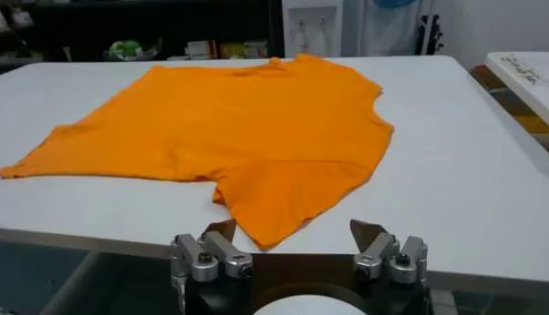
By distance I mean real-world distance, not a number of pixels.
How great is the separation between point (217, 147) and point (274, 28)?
153.8cm

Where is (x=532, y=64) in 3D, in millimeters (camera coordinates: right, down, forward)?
(447, -162, 504)

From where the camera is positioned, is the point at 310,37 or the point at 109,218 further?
the point at 310,37

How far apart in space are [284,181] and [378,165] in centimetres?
12.6

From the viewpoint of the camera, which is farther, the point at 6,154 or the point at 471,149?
the point at 6,154

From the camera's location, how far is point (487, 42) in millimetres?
1759

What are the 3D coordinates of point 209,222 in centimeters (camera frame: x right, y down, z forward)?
(-7.0, 7.0, 32.3)

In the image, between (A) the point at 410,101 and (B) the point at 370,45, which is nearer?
(A) the point at 410,101

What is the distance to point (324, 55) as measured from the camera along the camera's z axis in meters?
1.61

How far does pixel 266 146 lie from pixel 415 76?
37.7 centimetres

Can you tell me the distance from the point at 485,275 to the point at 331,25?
4.880 ft

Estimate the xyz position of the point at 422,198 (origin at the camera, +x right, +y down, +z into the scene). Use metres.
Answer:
(0.164, 0.046, 0.327)

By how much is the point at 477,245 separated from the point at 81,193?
17.69 inches

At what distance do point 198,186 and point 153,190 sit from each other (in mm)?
56

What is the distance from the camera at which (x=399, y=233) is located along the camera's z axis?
29.1cm

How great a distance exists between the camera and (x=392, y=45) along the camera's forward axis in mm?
1855

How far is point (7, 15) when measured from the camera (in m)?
1.73

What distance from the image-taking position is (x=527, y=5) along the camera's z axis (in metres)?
1.62

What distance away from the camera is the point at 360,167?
0.38 m

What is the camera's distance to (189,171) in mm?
397

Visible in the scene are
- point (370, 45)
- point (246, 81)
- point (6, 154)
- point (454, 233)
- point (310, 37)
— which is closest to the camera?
point (454, 233)

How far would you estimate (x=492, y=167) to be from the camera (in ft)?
1.17

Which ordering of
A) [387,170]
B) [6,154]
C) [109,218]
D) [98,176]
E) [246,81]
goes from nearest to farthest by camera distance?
[109,218] → [387,170] → [98,176] → [6,154] → [246,81]
